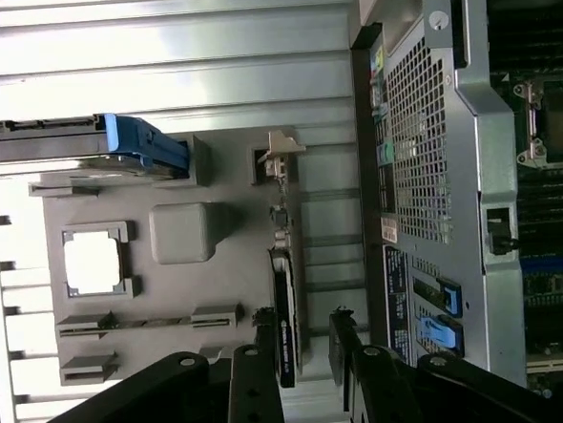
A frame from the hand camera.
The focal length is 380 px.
### The spot at (415,328) to the gpu @ (285,309), how far? In inches, please.
4.9 inches

### closer one? the spot at (550,156) / the gpu @ (285,309)
the gpu @ (285,309)

### Could you estimate how far the spot at (415,328) is from the camera? In inches, please.
11.9 inches

